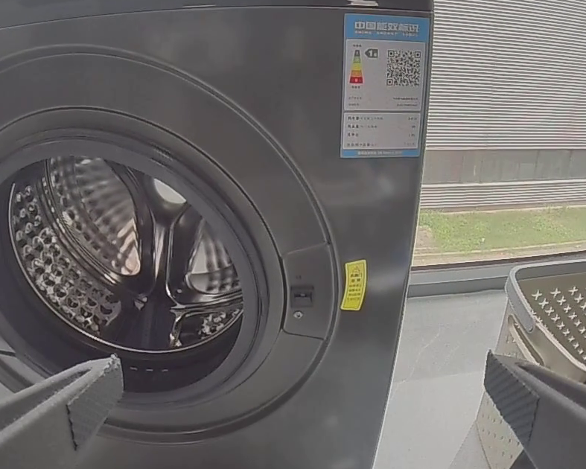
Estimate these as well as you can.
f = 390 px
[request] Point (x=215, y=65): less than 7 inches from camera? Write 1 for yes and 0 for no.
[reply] 0
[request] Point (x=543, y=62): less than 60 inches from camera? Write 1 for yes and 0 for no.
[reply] 1
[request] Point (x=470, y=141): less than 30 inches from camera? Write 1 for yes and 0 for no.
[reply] 0
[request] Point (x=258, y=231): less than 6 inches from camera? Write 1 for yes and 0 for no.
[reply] 0
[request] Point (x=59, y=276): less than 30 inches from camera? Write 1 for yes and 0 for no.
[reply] 1
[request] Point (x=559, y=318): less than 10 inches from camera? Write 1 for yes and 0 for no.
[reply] 0
